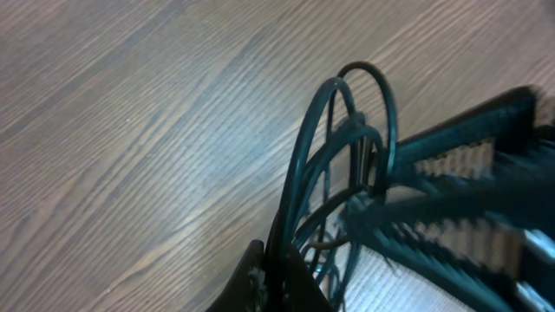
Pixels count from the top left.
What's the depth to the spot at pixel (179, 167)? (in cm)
33.3
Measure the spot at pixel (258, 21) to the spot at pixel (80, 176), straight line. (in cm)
28.7
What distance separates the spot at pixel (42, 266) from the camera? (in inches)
12.0
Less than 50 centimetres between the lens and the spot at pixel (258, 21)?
yes
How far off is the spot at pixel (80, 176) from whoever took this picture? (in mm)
320
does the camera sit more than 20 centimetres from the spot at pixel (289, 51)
yes
